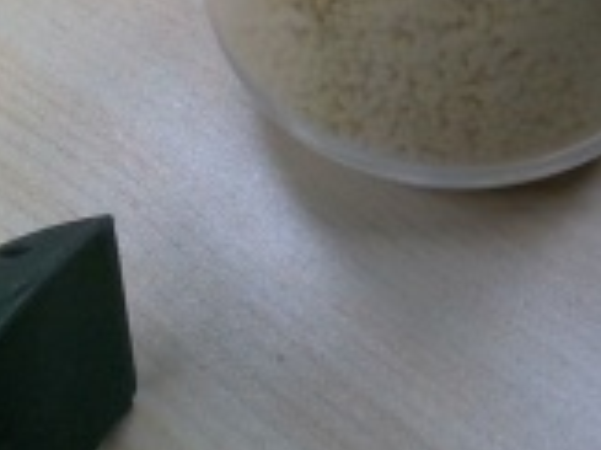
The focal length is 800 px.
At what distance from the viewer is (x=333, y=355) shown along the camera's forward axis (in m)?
0.118

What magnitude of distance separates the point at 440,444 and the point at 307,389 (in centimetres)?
2.0

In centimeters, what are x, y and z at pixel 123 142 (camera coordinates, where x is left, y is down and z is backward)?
(2.9, -1.4, -14.1)

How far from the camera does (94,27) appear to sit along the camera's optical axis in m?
0.154

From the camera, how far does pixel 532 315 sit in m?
0.115

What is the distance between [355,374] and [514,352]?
0.075 feet

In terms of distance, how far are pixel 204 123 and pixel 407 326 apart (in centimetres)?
5.0

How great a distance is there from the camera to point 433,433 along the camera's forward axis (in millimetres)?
110

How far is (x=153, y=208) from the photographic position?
134 millimetres

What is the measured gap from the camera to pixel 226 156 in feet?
0.449

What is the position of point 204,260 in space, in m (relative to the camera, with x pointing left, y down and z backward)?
(0.014, 0.005, -0.128)

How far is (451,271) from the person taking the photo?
121 millimetres

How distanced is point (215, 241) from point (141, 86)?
3.5 centimetres

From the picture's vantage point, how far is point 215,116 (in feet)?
0.462

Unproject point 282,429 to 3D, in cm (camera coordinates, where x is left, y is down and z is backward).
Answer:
(0.2, 2.8, -11.4)

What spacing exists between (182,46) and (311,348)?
0.062 m

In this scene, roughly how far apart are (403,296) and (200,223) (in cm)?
3.5

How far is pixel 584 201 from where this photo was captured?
0.122m

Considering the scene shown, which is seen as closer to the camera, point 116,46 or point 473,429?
point 473,429
